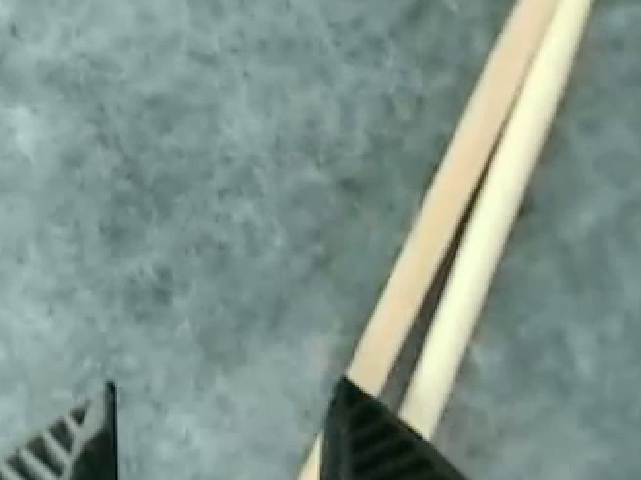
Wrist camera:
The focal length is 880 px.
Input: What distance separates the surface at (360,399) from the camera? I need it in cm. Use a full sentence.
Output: Measured from the camera, the surface at (360,399) is 12.6 cm away.
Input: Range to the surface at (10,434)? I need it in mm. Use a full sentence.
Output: The surface at (10,434) sits 147 mm from the camera.
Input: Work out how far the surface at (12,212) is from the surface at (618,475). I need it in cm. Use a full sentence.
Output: Going straight from the surface at (12,212) to the surface at (618,475) covers 10.9 cm.
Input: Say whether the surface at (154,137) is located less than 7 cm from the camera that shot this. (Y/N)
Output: N
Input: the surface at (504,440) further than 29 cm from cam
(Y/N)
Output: N
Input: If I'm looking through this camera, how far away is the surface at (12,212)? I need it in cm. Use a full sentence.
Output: The surface at (12,212) is at a depth of 14.3 cm.
